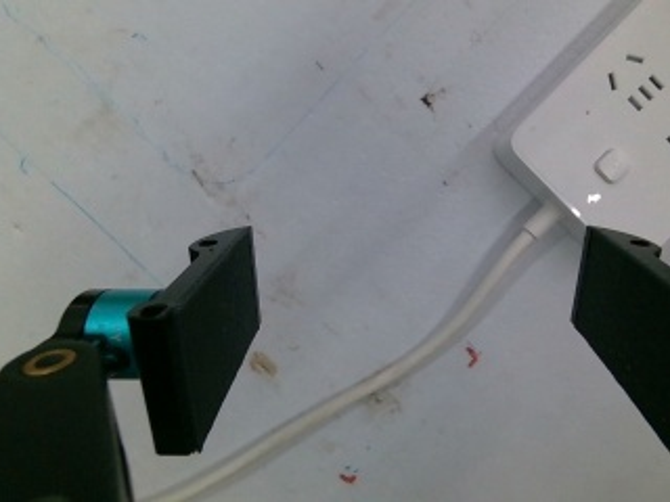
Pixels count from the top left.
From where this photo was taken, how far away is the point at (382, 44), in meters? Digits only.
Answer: 0.229
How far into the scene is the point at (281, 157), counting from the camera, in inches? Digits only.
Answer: 9.4
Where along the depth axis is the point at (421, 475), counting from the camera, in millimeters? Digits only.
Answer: 242
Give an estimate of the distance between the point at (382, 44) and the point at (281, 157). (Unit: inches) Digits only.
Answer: 3.0
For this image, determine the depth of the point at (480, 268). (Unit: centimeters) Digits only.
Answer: 23.1
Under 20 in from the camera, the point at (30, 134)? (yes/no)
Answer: yes
